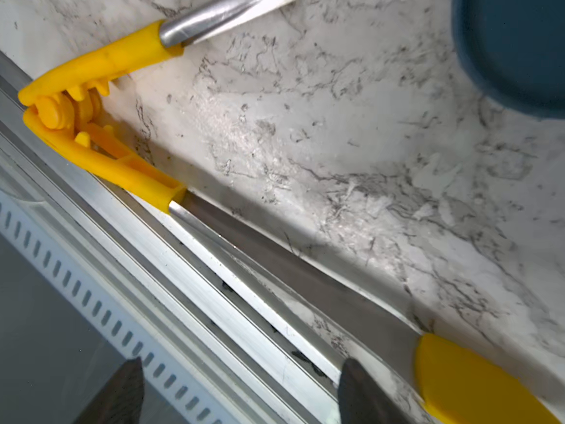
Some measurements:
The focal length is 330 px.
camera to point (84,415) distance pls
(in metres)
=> I'd say 0.070 m.
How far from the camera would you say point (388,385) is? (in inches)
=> 7.4 in, roughly.
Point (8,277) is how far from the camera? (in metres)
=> Somewhere near 0.259 m.
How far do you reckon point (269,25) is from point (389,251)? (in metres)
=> Around 0.112 m.
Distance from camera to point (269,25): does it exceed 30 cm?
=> No
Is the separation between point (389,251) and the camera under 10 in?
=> Yes
